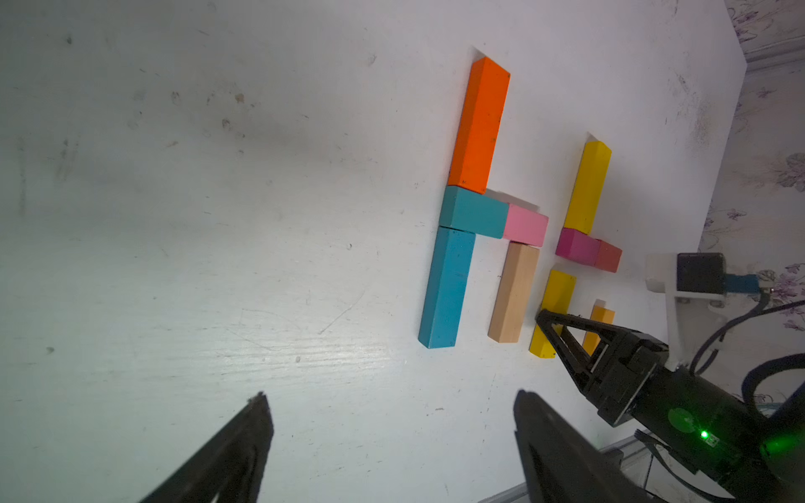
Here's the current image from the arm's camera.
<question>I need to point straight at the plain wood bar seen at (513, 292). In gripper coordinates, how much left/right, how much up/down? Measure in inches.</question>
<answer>4.2 inches right, then 2.6 inches down</answer>
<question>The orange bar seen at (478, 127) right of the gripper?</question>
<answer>yes</answer>
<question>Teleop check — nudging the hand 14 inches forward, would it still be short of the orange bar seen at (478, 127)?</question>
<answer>no</answer>
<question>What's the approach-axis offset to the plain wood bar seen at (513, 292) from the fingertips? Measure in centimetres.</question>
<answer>around 15.5 centimetres</answer>
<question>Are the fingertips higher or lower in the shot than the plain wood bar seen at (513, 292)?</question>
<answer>lower</answer>
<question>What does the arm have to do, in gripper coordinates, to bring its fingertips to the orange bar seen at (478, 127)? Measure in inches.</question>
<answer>2.4 inches right, then 2.7 inches up, then 6.4 inches forward</answer>
